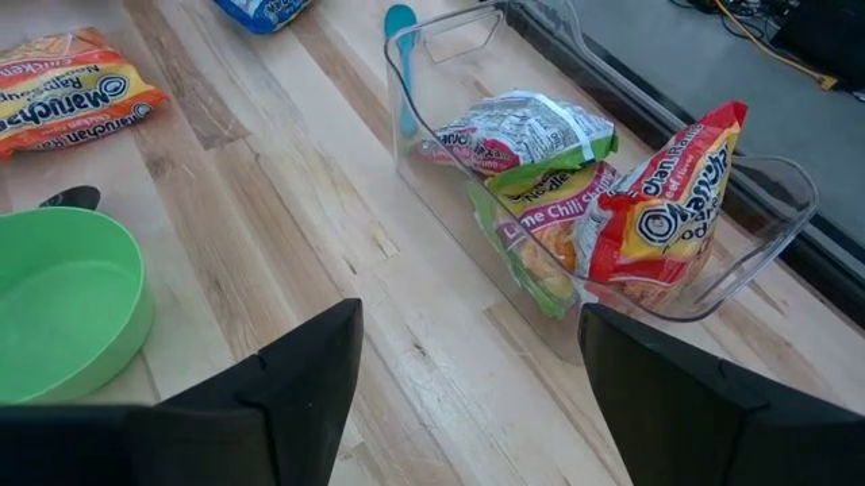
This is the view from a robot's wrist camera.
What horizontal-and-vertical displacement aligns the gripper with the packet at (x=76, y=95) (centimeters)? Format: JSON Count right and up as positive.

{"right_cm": -28.6, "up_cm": 4.7}

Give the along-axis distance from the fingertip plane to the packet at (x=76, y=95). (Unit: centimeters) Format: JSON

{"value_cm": 26.0}

